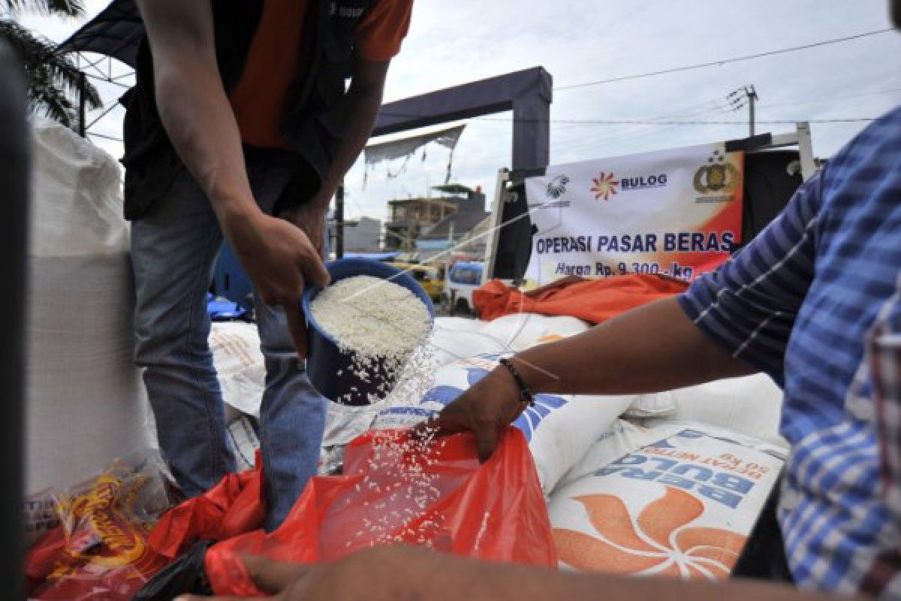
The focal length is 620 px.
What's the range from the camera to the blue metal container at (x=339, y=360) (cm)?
Estimated at 84.0 cm.

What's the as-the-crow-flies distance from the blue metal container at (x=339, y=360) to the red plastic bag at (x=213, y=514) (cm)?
Approximately 34.9 cm.

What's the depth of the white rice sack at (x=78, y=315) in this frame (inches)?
43.9 in.

